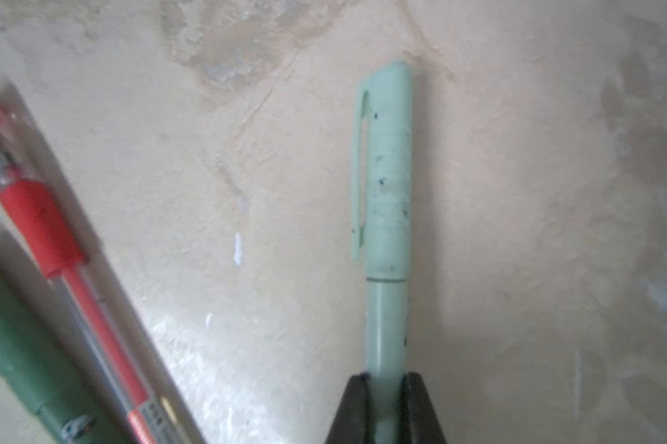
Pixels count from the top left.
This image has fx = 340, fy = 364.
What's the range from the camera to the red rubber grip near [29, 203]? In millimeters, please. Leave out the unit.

106

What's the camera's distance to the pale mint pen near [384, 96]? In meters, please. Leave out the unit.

0.097

